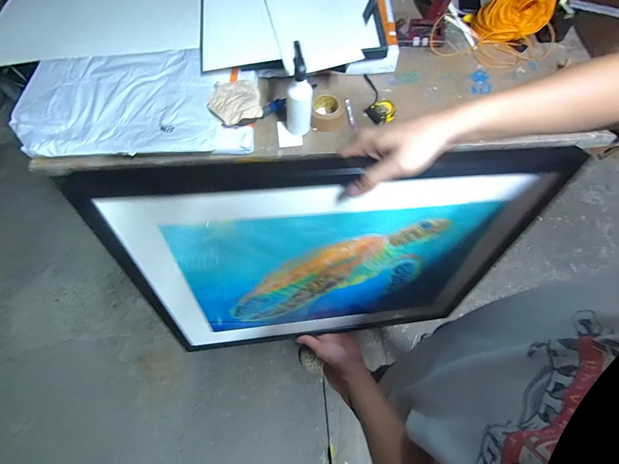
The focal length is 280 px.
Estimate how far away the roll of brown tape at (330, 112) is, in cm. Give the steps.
Endpoints: (328, 93), (328, 131)
True size ≈ 11.6 cm
Size in the image = 131 - 93 = 38 px
Depth = focal length · true size / size in the image = 280 · 11.6 / 38 = 85.5 cm
